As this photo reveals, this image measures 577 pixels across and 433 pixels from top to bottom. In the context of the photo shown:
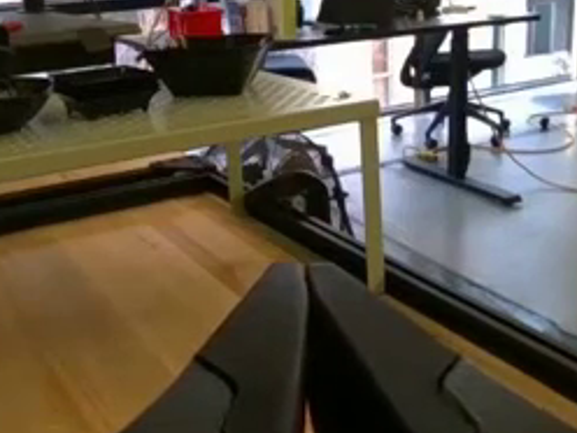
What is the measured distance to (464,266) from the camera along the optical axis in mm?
2760

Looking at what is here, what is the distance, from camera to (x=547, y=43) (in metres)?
4.71

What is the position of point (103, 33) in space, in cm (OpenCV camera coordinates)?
(-31.4, -30.9, 123.9)

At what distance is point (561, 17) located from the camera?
4.70 meters

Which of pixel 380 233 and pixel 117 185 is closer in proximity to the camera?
pixel 380 233

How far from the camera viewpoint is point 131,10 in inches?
139.98

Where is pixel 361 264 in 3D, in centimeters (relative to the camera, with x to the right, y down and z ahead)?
(5.7, 3.7, 60.9)

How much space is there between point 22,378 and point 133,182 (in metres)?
0.38

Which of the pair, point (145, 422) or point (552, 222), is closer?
point (145, 422)

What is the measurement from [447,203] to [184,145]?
3.02 m

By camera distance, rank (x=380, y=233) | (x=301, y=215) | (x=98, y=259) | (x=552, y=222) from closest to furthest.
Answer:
(x=380, y=233), (x=98, y=259), (x=301, y=215), (x=552, y=222)

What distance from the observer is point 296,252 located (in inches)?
26.29

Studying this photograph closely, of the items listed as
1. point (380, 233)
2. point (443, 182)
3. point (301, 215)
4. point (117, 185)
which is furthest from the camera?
point (443, 182)

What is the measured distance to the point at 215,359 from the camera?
7.5cm

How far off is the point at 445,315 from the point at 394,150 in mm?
3379

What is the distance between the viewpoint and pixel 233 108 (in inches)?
20.36

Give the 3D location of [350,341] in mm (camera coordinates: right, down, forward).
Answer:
(6, 13, 81)

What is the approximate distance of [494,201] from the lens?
339.4 cm

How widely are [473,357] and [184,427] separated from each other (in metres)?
0.45

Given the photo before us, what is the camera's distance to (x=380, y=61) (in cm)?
377.2

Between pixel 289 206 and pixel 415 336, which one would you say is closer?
pixel 415 336

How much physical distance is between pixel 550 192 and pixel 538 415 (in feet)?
11.81

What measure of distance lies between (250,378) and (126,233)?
0.67 m
